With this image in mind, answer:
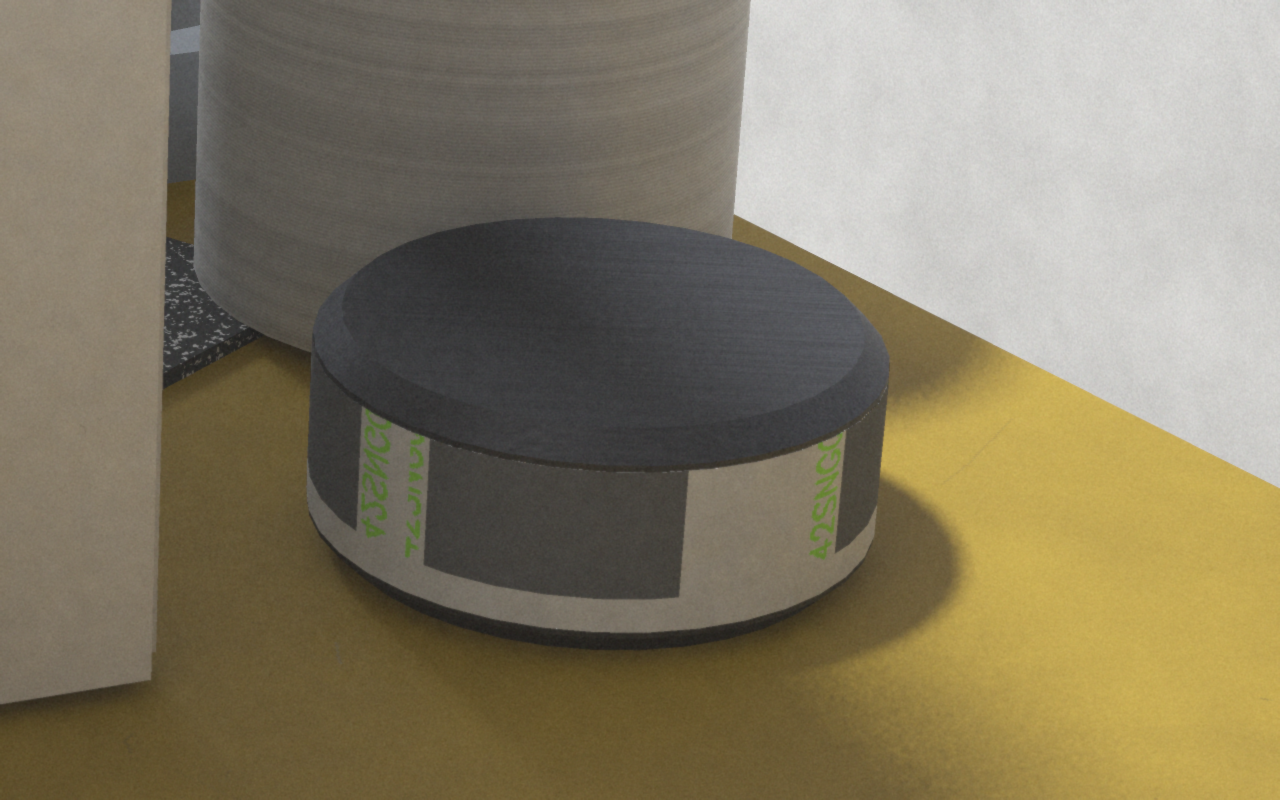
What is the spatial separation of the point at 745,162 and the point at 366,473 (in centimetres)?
60.7

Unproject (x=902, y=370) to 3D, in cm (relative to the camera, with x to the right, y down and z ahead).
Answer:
(4.3, -0.5, 74.0)

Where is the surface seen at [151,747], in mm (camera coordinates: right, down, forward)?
(-66, 47, 609)

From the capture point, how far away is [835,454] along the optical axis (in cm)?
64.4

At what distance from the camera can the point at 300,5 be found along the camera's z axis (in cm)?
70.2

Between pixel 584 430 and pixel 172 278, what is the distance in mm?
140

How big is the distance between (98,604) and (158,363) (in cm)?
3.4

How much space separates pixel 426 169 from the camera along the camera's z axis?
705 millimetres

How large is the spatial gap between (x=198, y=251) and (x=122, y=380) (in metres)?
0.149

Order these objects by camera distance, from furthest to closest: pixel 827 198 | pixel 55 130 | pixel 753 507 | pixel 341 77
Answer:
pixel 827 198 > pixel 341 77 > pixel 753 507 > pixel 55 130

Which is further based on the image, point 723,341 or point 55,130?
point 723,341

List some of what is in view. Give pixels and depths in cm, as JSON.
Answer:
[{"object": "can", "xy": [595, 432], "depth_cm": 62.8}]

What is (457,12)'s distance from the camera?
2.275ft

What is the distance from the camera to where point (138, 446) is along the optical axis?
1.982 ft

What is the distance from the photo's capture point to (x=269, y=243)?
2.369ft

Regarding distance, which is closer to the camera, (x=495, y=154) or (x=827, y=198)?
(x=495, y=154)

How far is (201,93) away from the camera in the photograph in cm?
73.6

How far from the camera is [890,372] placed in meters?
0.739
